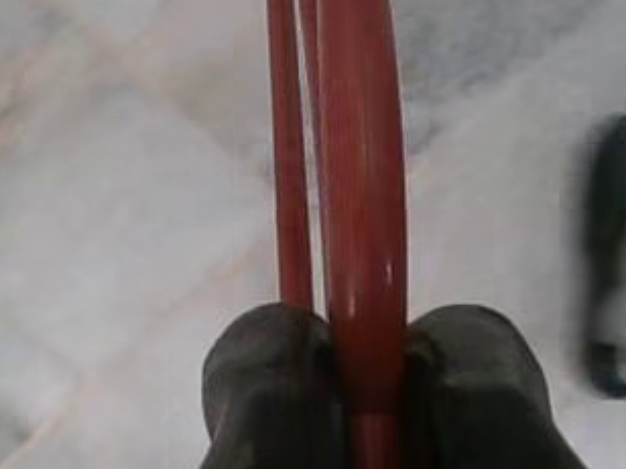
Question: Seen from the camera, which is farther off, the surface at (141, 244) or the surface at (446, 400)? Answer in a sentence.
Answer: Out of the surface at (141, 244) and the surface at (446, 400), the one further from the camera is the surface at (141, 244).

Question: Estimate the real-world distance between the surface at (108, 130) and the surface at (29, 55). (Unit: centimetres) Answer in a sentence.
Answer: Taking depth into account, the surface at (108, 130) and the surface at (29, 55) are 8.6 cm apart.

Question: What depth would a depth sensor at the camera report for the surface at (206, 228), in centimetres? Answer in a sentence.
Answer: The distance between the lens and the surface at (206, 228) is 65.3 cm.

Question: So how far away from us is the surface at (572, 305) in this picture, in centimetres? Answer in a sentence.
Answer: In this image, the depth of the surface at (572, 305) is roughly 59.0 cm.

Question: I'd like the distance from the camera to the surface at (29, 55). (Unit: centimetres) Answer in a sentence.
Answer: The depth at the surface at (29, 55) is 65.9 cm.

Question: What is the distance between the camera and the surface at (108, 130), in centimetres? Answer in a sentence.
Answer: From where the picture was taken, the surface at (108, 130) is about 65.6 cm away.

Question: Give me the range from the camera to the surface at (102, 29). (Unit: centimetres) Answer in a sentence.
Answer: The surface at (102, 29) appears at a camera distance of 64.1 cm.

Question: How long would a straight line from the surface at (102, 29) to the surface at (141, 244) be, in centimetres? Answer in a sentence.
Answer: The 3D distance between the surface at (102, 29) and the surface at (141, 244) comes to 16.8 cm.

